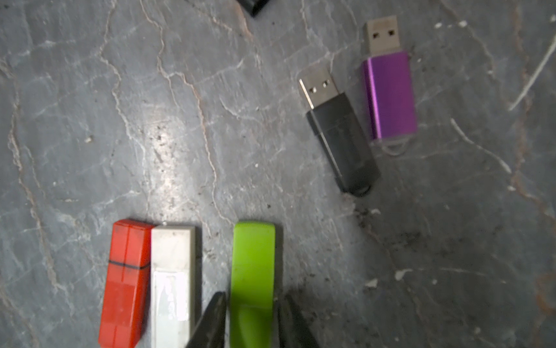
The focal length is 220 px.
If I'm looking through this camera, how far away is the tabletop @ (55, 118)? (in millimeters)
approximately 94 millimeters
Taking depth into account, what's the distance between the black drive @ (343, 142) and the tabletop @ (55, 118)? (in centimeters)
approximately 13.3 centimeters
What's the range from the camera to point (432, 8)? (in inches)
approximately 4.1 inches
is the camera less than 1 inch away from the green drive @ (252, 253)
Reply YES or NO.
NO
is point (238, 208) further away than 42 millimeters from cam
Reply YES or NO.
YES
